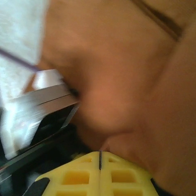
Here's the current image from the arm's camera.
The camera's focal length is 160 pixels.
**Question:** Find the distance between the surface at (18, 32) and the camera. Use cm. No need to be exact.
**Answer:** I'd say 30 cm.

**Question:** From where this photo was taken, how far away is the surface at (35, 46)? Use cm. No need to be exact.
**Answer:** Depth: 26 cm.

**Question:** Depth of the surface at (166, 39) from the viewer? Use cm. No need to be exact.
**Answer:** Approximately 9 cm.

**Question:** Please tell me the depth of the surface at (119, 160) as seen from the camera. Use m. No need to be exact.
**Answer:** 0.08 m or so.

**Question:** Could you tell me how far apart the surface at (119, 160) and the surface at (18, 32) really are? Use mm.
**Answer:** Around 311 mm.

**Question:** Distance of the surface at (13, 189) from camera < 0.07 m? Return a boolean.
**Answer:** false

